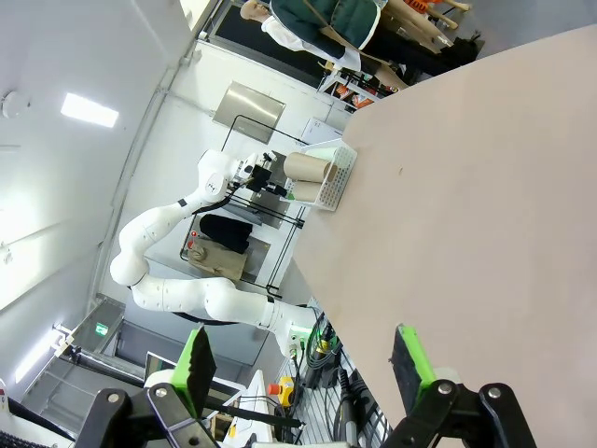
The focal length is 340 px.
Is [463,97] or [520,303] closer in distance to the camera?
[520,303]

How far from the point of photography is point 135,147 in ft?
12.178

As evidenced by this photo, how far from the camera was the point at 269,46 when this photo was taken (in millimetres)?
4022

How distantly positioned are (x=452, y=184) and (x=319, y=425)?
731 mm

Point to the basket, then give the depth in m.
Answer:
(332,177), 0.960 m

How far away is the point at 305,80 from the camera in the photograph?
4.146 m

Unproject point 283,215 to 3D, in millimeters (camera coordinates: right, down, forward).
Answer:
(-206, -273, 4348)

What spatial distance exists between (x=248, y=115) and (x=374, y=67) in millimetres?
2193

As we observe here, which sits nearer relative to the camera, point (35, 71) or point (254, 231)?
point (35, 71)

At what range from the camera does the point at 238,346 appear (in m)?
4.394

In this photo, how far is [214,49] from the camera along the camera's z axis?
12.801 ft

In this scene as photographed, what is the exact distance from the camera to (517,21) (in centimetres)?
153.9

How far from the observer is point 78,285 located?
141.14 inches

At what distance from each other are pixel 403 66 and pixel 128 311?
4.672 metres

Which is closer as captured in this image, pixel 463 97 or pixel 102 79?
pixel 463 97

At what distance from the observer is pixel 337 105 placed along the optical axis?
13.893ft

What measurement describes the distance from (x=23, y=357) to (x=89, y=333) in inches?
56.21

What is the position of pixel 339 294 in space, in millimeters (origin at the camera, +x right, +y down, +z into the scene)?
(88, 127, 734)
